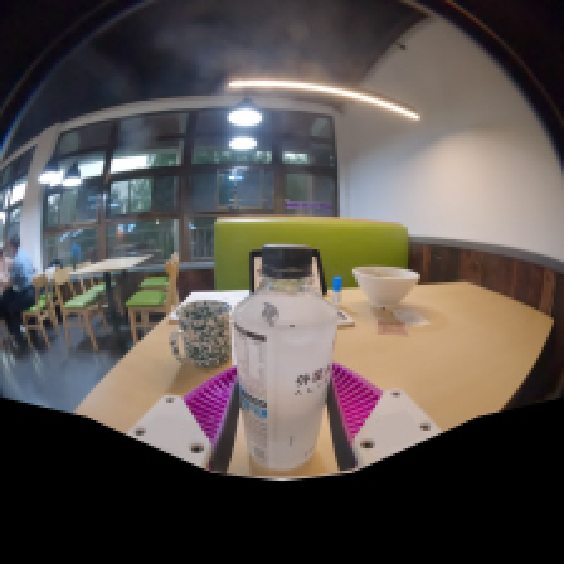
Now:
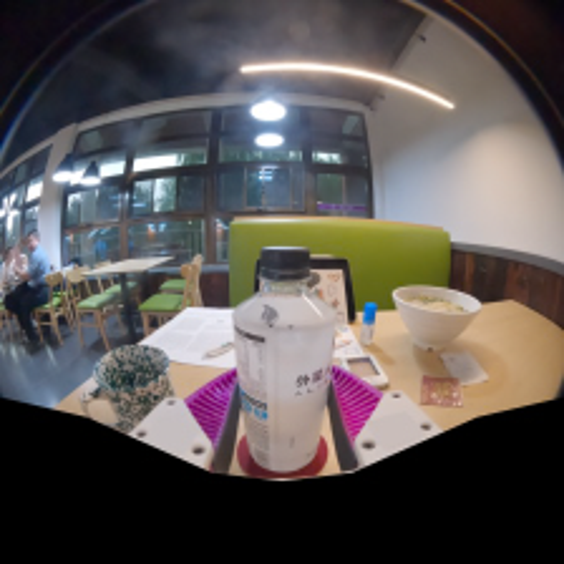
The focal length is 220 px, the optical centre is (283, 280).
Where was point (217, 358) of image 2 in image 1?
hidden
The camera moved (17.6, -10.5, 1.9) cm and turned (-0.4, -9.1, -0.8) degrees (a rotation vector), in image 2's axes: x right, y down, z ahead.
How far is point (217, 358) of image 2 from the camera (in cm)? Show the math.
Same point in image 1: hidden, so can't triangulate
Depth by eye ≈ 47.0 cm
